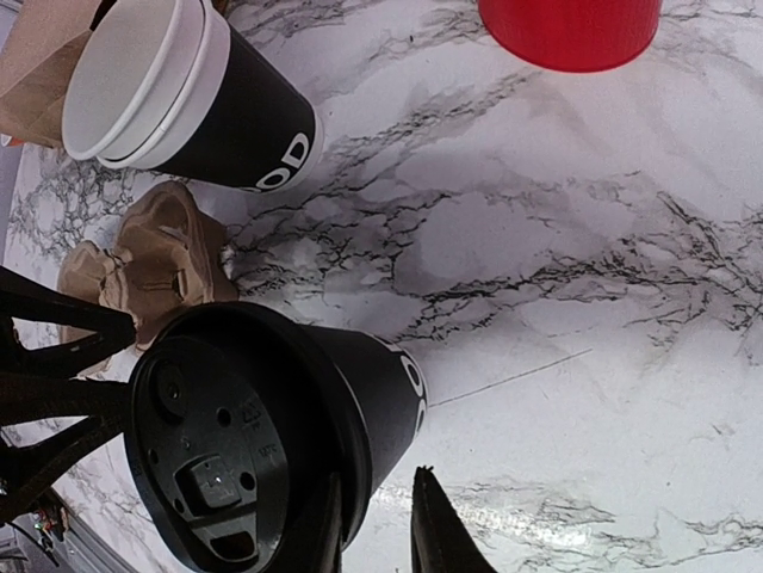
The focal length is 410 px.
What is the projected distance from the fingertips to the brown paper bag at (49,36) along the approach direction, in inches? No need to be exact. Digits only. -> 8
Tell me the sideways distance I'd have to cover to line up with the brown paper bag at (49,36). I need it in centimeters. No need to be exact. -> 25 to the left
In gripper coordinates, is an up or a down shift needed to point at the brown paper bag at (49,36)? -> up
